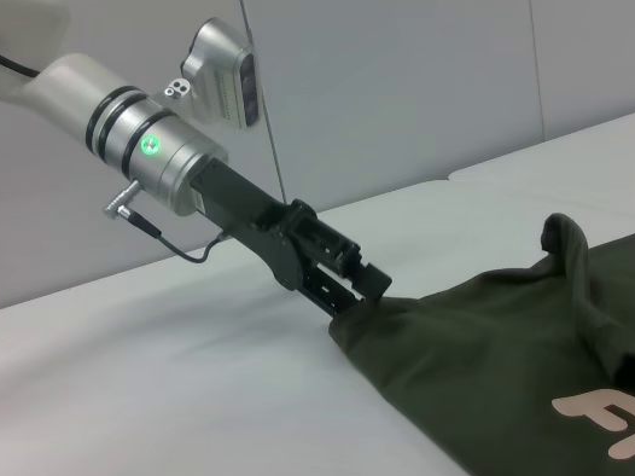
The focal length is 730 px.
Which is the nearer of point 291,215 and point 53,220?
point 291,215

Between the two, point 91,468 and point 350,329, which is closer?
point 91,468

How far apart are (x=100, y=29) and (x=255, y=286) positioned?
0.319 metres

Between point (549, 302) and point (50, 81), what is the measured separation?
38.4 centimetres

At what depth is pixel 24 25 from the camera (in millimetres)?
511

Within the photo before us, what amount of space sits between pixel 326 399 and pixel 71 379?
0.722 ft

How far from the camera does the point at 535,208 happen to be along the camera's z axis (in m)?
0.740

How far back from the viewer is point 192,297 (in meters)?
0.692

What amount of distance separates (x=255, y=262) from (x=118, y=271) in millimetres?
171

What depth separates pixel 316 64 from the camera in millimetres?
860

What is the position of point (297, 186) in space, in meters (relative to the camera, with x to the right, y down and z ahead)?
(-0.024, -0.062, 0.883)

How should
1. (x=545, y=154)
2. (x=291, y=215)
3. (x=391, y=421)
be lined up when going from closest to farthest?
1. (x=391, y=421)
2. (x=291, y=215)
3. (x=545, y=154)

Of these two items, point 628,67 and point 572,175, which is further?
point 628,67

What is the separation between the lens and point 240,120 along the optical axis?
58.0 centimetres

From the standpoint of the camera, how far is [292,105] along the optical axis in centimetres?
85.9

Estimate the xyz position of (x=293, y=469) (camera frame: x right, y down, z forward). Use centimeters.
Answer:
(-1.3, 12.5, 39.8)

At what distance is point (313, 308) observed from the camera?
1.998 ft

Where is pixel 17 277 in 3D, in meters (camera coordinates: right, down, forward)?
(-0.318, 0.042, 0.777)

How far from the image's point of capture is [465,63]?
94.4cm

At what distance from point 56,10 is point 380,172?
1.609 ft

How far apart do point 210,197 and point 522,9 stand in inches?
24.78

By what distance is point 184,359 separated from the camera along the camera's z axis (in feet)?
1.847

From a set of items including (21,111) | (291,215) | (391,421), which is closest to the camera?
(391,421)
